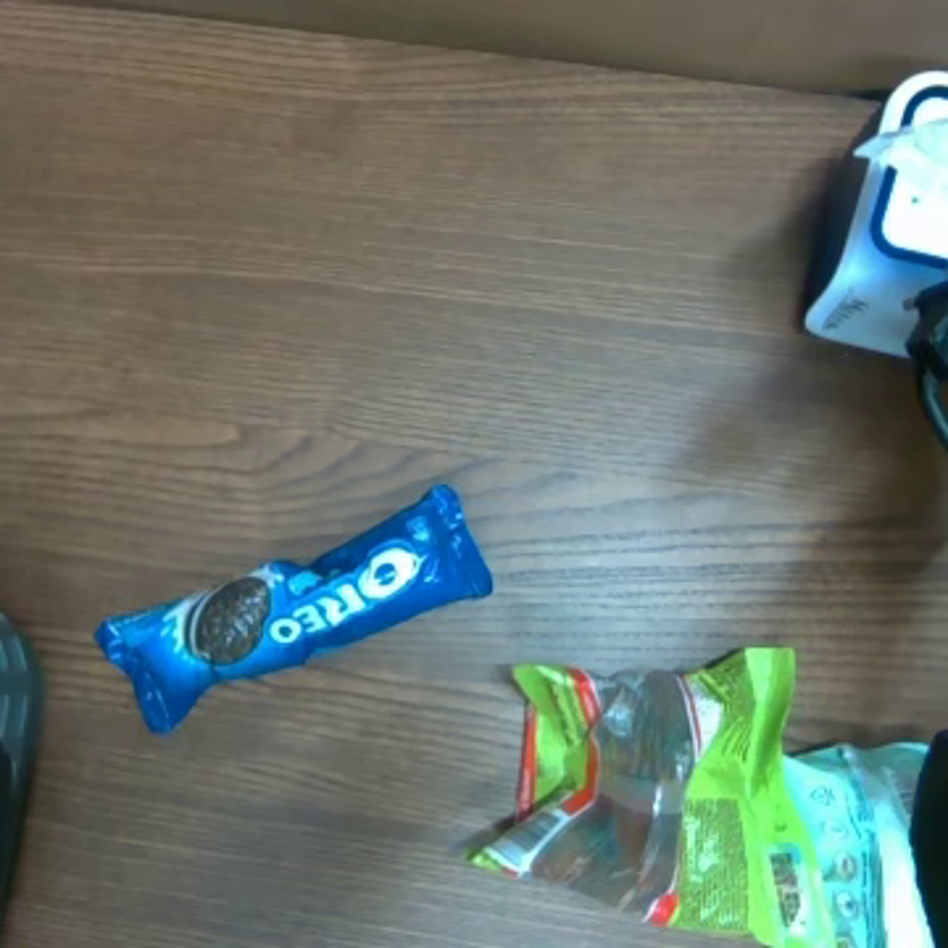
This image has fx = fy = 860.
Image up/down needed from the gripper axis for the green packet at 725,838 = down
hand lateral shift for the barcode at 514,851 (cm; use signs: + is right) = 3.1
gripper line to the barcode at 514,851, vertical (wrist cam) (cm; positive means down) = 25.7
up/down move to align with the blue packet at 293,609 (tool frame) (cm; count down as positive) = 17.4
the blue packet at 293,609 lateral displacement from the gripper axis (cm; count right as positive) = -7.7
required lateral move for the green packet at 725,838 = right
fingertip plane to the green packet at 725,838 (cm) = 21.7
